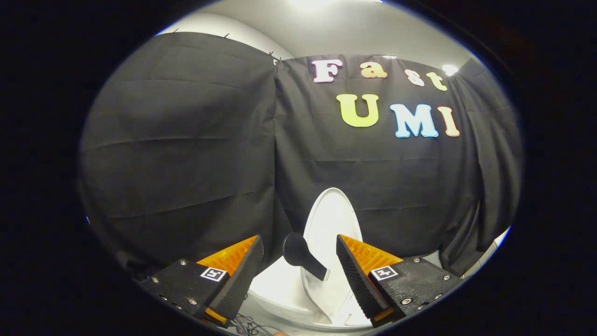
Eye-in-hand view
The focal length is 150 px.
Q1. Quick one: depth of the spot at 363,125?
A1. 1.017 m.

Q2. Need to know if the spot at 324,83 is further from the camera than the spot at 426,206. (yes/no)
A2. Yes.

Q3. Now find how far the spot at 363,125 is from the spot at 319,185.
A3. 0.601 m.

